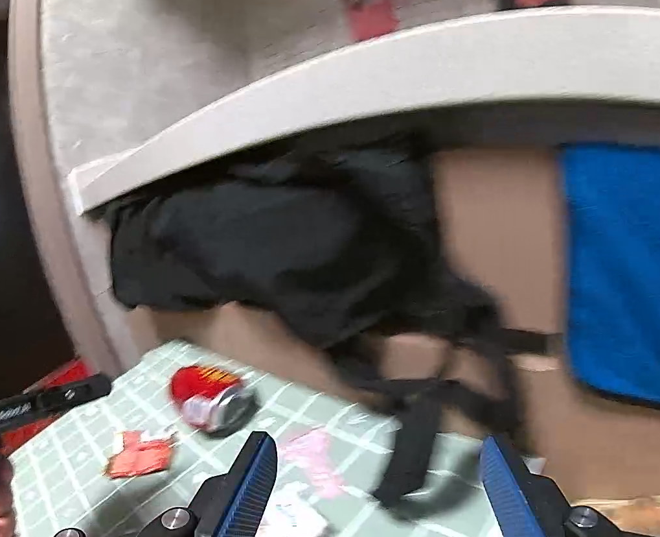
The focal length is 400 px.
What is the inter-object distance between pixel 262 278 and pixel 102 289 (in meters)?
0.705

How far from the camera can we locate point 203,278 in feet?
1.706

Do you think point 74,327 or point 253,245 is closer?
point 253,245

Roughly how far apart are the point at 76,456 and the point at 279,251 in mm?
396

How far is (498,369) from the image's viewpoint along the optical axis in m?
0.239

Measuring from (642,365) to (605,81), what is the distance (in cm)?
17.5

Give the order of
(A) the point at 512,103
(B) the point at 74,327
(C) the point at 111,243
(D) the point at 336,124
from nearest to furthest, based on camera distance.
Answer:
(A) the point at 512,103 → (D) the point at 336,124 → (C) the point at 111,243 → (B) the point at 74,327

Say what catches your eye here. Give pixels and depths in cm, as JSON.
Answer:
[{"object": "pink scrap", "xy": [311, 451], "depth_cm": 35.4}, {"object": "packet", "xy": [286, 532], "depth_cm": 24.6}, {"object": "red can", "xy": [207, 396], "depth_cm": 40.1}]

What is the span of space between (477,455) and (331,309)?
180 mm

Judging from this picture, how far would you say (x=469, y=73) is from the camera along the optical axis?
202 millimetres

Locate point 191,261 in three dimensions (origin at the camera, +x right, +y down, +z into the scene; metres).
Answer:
(-0.186, -0.014, 0.514)

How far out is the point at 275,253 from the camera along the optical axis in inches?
13.79

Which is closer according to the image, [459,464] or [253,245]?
[459,464]

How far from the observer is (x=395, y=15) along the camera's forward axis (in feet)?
2.574

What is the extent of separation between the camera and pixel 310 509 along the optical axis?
265 mm

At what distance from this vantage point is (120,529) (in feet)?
0.946

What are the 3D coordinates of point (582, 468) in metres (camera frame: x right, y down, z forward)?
(0.205, 0.157, 0.246)

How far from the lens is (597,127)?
0.593ft
